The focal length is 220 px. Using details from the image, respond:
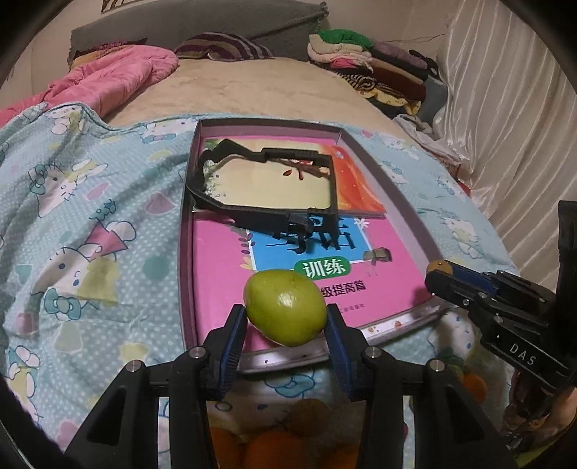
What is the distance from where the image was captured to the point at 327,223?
17.7cm

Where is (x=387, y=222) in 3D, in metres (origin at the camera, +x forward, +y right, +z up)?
(0.237, 0.117, 0.035)

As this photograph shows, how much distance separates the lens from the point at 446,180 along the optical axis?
366 mm

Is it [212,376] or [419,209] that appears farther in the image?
[419,209]

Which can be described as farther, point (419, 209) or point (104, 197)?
point (419, 209)

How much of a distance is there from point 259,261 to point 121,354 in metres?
0.13

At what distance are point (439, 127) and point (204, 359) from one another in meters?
1.84

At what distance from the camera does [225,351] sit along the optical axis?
0.07 metres

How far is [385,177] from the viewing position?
250 mm

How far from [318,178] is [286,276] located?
0.16 m

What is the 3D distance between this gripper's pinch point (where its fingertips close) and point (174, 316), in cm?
7.8

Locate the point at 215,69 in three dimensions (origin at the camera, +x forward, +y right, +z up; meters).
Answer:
(0.639, -0.288, 0.745)

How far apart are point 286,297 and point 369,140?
402 mm

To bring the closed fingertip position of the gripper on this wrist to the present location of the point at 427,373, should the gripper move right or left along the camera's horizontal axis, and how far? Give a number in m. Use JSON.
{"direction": "right", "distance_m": 0.050}

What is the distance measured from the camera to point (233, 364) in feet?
0.26

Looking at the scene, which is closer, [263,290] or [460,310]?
[263,290]

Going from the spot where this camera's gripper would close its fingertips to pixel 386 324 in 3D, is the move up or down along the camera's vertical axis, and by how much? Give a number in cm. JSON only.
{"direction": "down", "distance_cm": 2.4}

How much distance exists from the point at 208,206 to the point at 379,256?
165mm

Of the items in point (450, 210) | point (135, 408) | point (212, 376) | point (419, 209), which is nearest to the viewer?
point (135, 408)

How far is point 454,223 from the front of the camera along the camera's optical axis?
0.27m

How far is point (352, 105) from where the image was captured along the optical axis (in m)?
0.55

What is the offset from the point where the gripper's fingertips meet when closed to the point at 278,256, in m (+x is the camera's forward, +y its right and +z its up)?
(0.051, -0.006, 0.031)

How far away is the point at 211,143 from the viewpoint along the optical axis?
9.99 inches

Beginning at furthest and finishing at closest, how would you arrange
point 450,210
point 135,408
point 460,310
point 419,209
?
point 450,210
point 419,209
point 460,310
point 135,408

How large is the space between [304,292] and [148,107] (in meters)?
0.51

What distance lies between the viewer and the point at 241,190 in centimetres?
20.5

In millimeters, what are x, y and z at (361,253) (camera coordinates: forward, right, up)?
(200, 71, -1)
